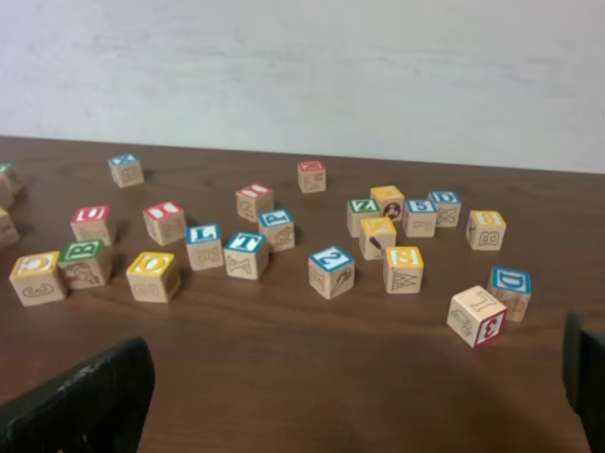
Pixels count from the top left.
1. Going by the image alone, is the cube at column 35, row 278 on the right or the left of the block at column 475, row 320?
Left
2. Does the block at column 475, row 320 come in narrower than 3 centimeters? Write 1 for yes and 0 for no.
0
